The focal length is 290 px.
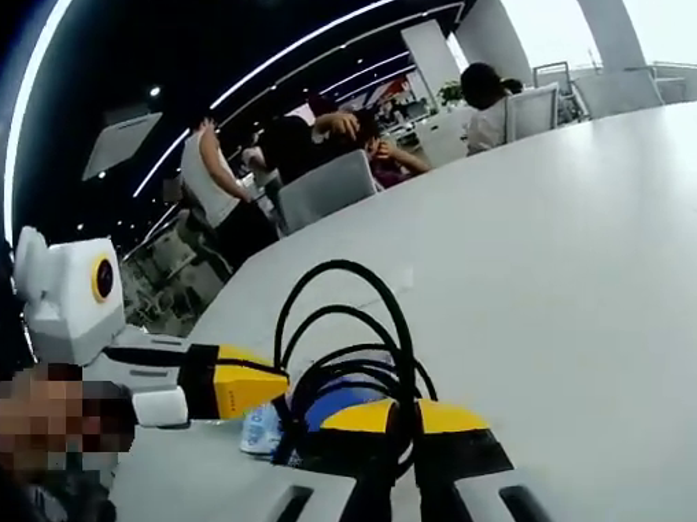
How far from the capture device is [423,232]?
54.3 centimetres

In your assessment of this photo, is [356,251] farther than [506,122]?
No

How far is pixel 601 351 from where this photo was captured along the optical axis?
16.9cm

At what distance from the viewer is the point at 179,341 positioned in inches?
7.06

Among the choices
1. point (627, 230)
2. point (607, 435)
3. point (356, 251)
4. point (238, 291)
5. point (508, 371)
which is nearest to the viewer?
point (607, 435)

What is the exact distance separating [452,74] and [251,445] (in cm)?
526.8

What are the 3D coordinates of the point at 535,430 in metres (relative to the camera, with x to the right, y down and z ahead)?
(0.136, 0.130, 0.157)

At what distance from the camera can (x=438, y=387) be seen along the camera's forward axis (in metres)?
0.246

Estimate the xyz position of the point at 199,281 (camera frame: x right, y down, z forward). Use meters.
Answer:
(-2.455, 0.305, 4.297)

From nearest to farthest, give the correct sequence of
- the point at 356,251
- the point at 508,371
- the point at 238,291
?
the point at 508,371
the point at 356,251
the point at 238,291

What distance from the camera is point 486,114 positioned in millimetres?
1101

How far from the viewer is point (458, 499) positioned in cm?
4.7

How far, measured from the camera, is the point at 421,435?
0.080 m

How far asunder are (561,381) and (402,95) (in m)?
5.729

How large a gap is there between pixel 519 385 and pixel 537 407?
29mm

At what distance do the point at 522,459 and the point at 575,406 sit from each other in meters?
0.060

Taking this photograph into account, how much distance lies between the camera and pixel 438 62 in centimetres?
388.3

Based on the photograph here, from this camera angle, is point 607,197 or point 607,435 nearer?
point 607,435

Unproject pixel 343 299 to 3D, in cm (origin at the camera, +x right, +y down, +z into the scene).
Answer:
(-0.8, 6.4, 48.1)

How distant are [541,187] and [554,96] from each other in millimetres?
1033

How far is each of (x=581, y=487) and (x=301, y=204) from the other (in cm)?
121.5

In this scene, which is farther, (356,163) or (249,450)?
(356,163)

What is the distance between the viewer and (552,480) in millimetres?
117
